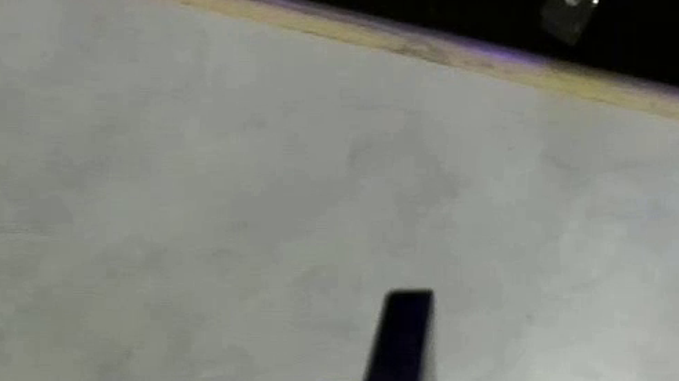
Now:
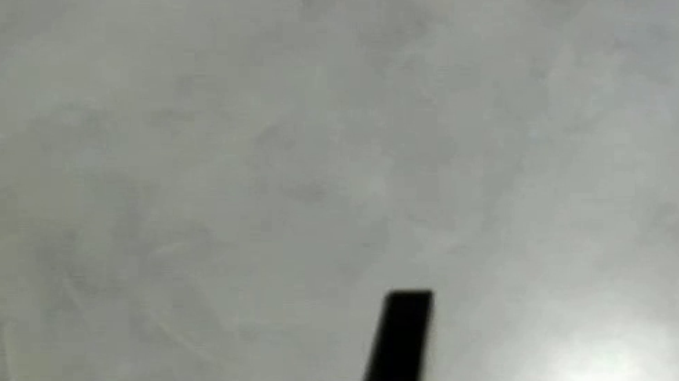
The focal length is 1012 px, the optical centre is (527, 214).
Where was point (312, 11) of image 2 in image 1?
[356, 172]
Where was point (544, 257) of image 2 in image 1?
out of view
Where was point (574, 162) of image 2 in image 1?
[578, 315]
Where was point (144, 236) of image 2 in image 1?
[191, 359]
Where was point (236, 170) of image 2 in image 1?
[278, 305]
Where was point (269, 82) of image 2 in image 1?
[314, 230]
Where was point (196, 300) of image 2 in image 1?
out of view
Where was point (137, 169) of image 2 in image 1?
[190, 299]
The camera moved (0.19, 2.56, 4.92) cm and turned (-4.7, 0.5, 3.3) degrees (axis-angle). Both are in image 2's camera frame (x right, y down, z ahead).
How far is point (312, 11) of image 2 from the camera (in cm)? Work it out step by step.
Same point in image 1: (356, 172)
Lens distortion: small
With the camera's turn undone = (356, 172) rotated by (4.7, -0.5, -3.3) degrees = (341, 99)
Disparity in y = 99 - 11 = 88 px
Pixels from centre = 99 - 214 = -115 px
Depth = (focal length * move down - pixels from centre * move ahead) / disparity = (1012 * 2.56 - (-115) * 4.92) / 88 = (2590.72 - (-565.8)) / 88 = 3156.52 / 88 = 35.9 cm
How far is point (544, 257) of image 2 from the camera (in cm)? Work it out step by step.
Same point in image 1: out of view, so can't triangulate
Estimated depth ≈ 38.7 cm
